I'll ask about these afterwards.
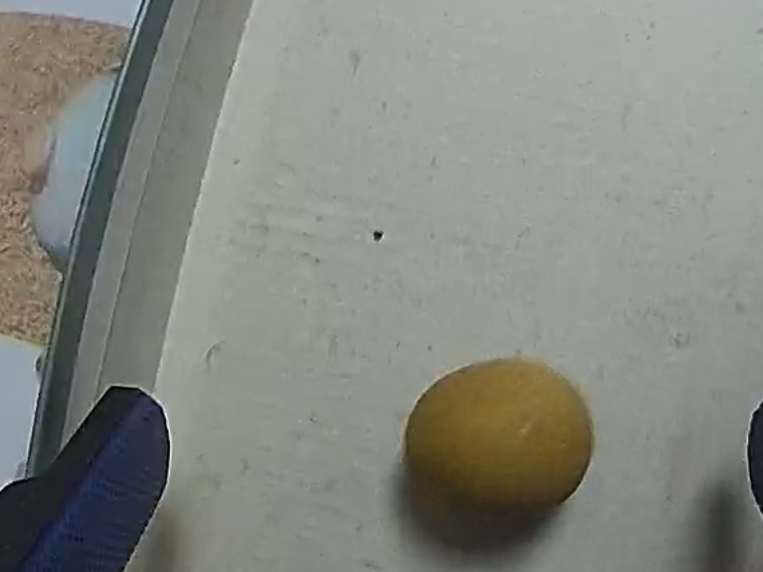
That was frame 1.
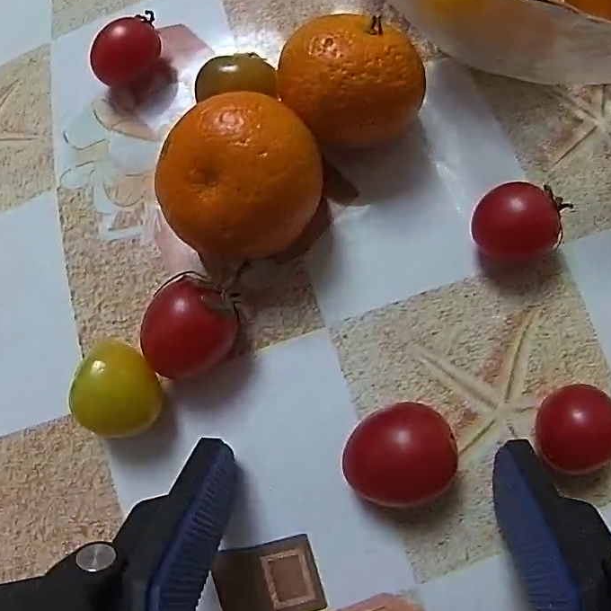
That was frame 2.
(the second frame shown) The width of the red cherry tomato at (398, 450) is 24mm.
